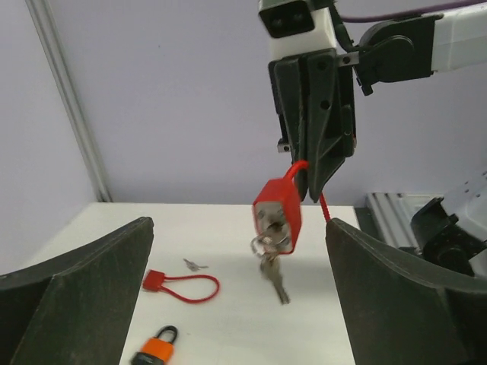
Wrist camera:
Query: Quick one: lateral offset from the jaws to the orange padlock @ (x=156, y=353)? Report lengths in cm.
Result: 11.7 centimetres left
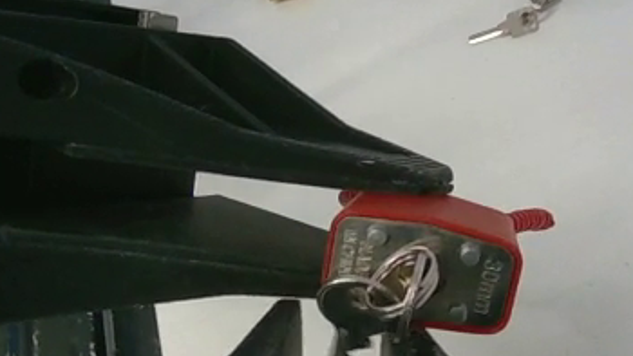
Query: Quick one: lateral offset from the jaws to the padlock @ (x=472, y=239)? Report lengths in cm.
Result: 2.2 centimetres right
